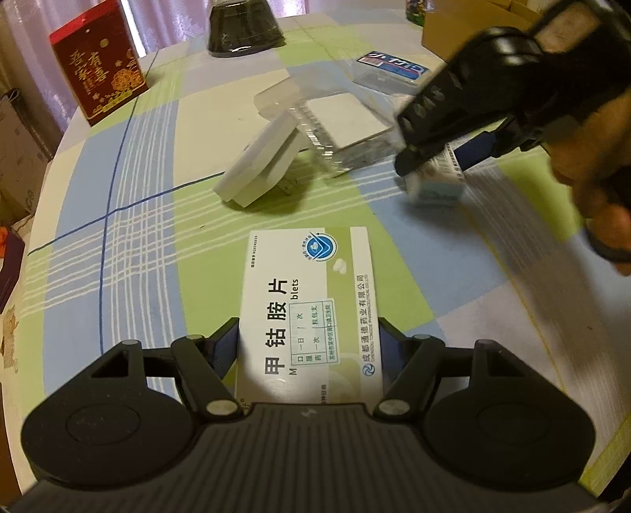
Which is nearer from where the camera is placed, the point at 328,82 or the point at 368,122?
the point at 368,122

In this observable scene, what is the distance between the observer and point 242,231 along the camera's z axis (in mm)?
207

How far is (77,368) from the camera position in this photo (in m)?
0.154

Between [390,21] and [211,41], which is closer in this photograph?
[211,41]

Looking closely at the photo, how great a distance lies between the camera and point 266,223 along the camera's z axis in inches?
8.24

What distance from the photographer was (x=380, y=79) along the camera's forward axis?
0.931ft

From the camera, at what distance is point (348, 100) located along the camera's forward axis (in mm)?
231

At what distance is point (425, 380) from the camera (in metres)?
0.070

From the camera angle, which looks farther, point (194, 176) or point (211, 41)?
point (211, 41)

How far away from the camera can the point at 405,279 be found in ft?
0.594

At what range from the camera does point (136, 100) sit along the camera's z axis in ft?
1.090

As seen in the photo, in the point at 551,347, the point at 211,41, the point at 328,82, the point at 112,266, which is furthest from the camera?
the point at 211,41

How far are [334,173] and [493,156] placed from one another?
0.416 ft

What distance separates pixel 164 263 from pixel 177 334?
56mm

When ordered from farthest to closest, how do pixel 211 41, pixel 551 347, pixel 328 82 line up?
pixel 211 41 > pixel 328 82 > pixel 551 347

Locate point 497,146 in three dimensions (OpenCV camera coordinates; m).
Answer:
(0.131, -0.073, 0.165)

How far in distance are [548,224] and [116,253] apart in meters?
0.369

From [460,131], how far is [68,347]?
29.0 cm

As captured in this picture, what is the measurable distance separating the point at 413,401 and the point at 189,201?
0.721 ft

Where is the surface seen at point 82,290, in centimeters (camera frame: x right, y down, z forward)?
(-18.6, 3.2, 18.7)

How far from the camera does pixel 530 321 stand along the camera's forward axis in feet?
0.512

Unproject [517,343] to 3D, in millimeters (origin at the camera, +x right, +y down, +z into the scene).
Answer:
(136, 60, 150)

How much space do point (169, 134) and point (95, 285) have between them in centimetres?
17.9
